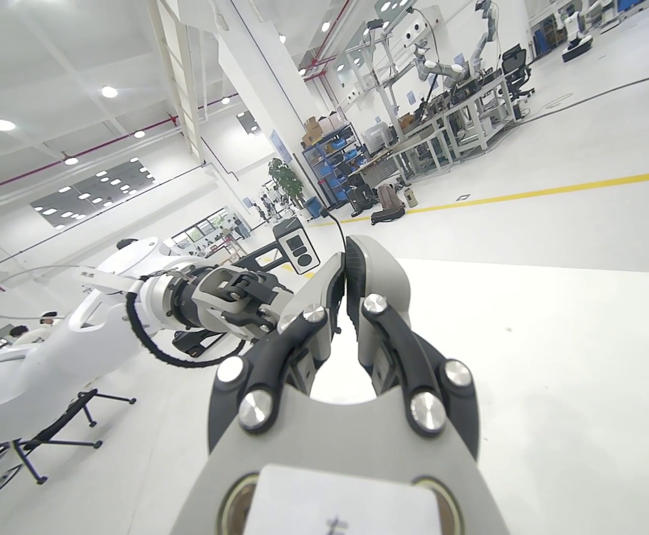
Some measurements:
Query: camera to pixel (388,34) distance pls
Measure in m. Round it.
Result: About 3.8m
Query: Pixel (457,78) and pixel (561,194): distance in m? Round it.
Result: About 2.4m
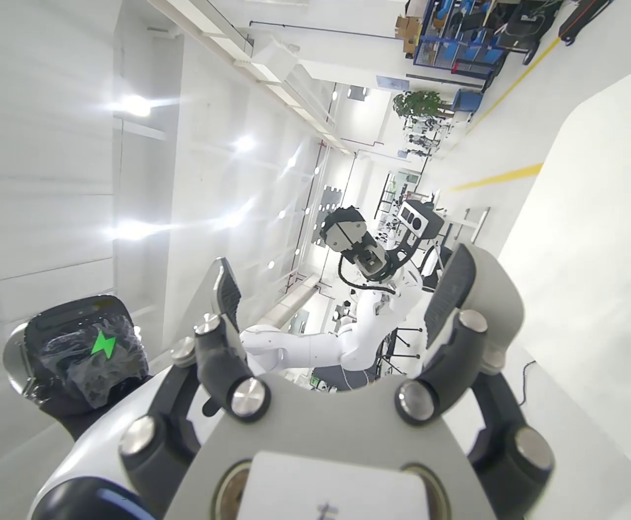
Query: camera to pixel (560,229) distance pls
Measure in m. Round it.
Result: About 0.5m
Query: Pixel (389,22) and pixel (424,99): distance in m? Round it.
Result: About 1.5m
